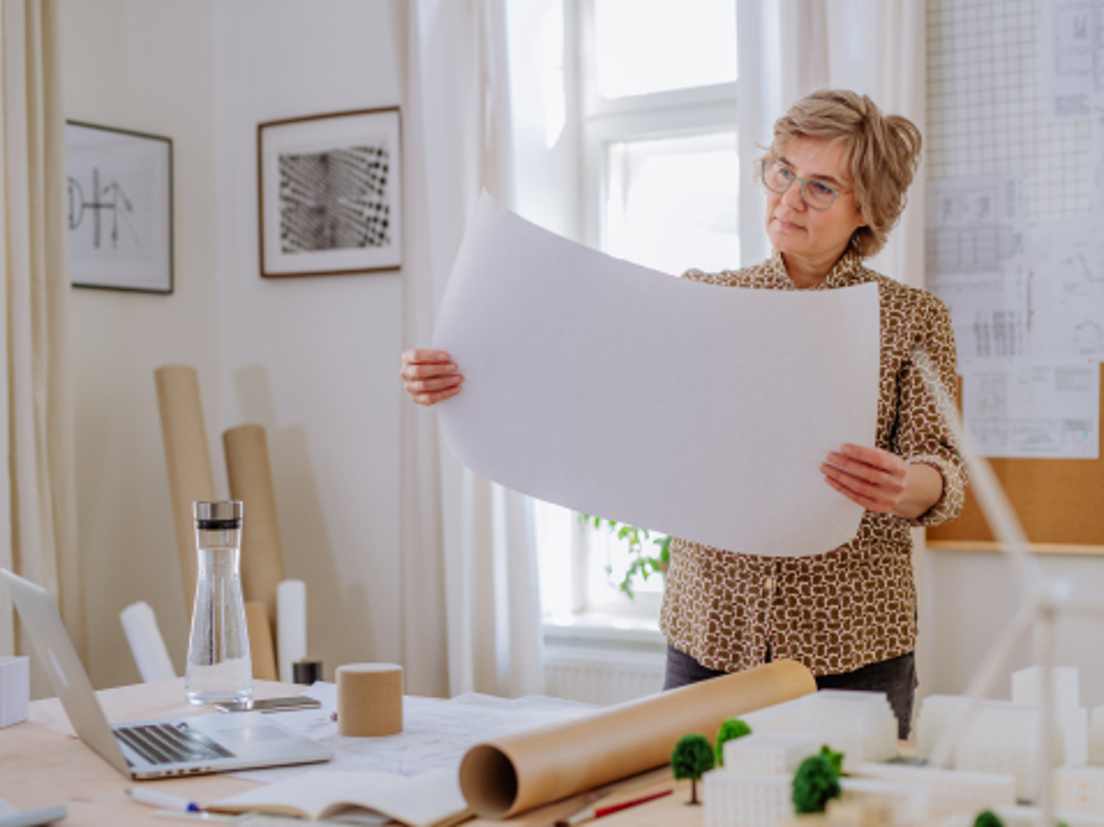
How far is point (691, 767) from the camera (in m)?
1.166
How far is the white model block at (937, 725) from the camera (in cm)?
120.9
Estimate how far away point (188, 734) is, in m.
1.411
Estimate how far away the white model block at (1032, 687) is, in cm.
125.8
